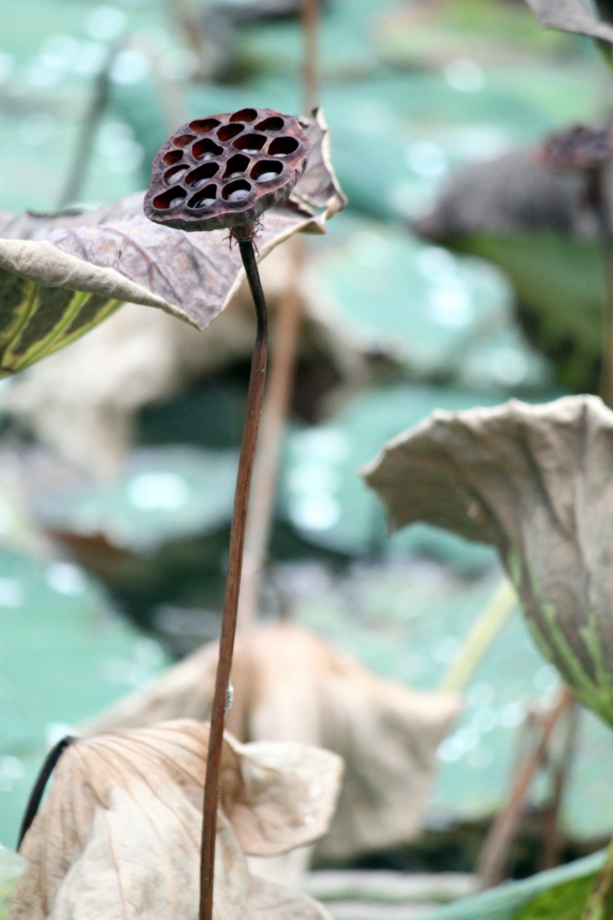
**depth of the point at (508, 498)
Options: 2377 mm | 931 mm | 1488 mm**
931 mm

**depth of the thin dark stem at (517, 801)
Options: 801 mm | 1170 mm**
1170 mm

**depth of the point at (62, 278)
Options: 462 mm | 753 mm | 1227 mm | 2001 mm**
753 mm

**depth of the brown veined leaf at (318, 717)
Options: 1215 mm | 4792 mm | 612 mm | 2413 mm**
1215 mm

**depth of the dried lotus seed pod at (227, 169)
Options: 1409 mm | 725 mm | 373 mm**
725 mm

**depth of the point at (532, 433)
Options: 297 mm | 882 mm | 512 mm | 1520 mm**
882 mm

